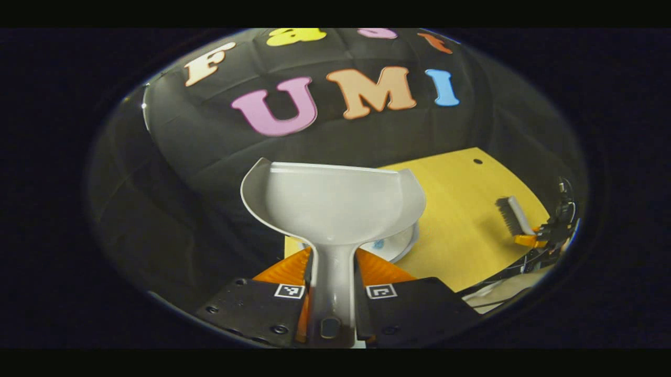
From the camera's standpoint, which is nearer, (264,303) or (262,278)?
(264,303)

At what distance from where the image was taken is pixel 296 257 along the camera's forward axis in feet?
0.355

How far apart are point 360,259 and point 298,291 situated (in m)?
0.055

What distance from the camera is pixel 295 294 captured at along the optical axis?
6.3 centimetres

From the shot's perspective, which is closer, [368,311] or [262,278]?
[368,311]

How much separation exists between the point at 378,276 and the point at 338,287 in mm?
27

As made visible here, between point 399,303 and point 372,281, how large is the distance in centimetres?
3.0

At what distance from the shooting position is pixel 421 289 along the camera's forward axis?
6.1cm

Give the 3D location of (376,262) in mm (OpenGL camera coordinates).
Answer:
(29, -58, -104)

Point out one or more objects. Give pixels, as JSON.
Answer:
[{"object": "blue scrap", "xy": [378, 244]}]

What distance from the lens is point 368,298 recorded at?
6.0 centimetres

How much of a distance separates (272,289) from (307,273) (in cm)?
3.0

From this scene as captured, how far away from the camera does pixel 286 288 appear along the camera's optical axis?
0.067m

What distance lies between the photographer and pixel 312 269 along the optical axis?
0.093 m

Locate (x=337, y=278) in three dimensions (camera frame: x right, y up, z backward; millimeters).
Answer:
(2, -67, -96)

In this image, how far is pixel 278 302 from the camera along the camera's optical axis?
5.5cm

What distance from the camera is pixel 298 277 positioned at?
0.085 meters
